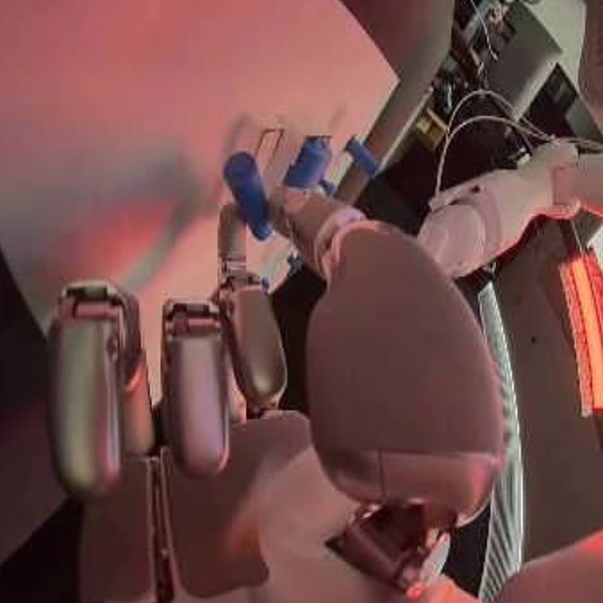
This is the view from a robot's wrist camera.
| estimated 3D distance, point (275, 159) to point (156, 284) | 4 inches |
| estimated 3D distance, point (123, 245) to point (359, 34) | 7 inches |
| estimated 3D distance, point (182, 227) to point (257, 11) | 4 inches |
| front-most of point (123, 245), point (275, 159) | point (123, 245) |
